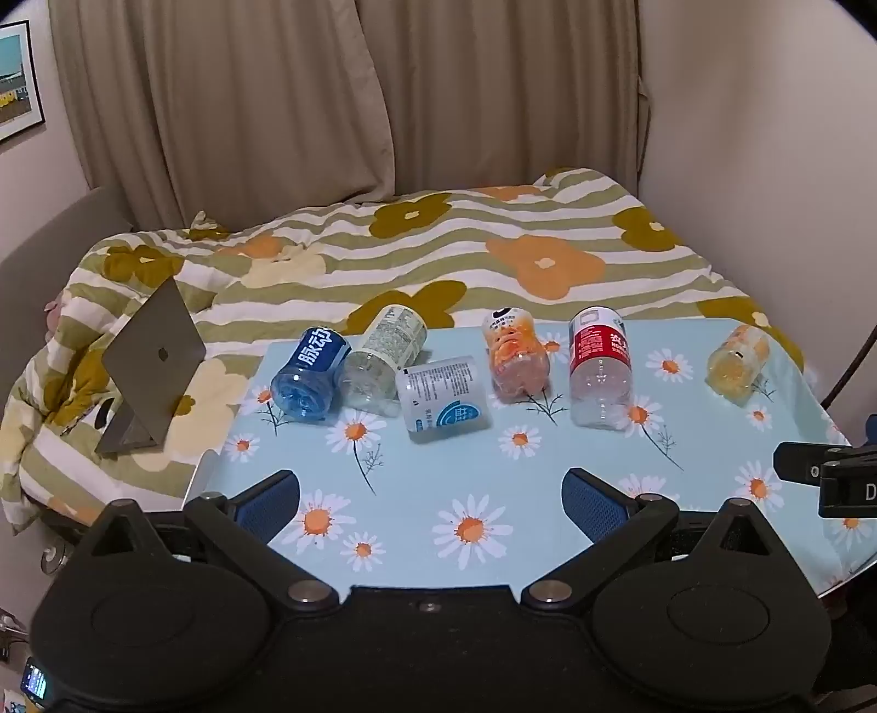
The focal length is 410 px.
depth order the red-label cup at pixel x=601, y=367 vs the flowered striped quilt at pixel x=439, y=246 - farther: flowered striped quilt
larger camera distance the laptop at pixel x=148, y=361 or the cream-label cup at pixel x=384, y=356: laptop
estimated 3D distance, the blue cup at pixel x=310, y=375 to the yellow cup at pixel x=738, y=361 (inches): 17
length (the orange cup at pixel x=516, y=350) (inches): 4
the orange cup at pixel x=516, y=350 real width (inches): 2
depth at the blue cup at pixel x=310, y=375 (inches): 15
